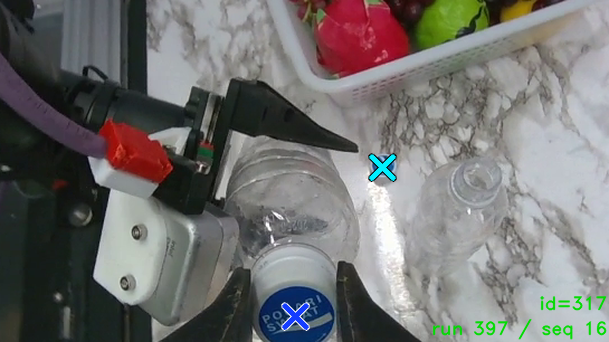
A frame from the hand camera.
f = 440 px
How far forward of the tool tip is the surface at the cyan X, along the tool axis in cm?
Roughly 28 cm
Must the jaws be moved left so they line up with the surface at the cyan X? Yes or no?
No
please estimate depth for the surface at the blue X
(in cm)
Roughly 13 cm
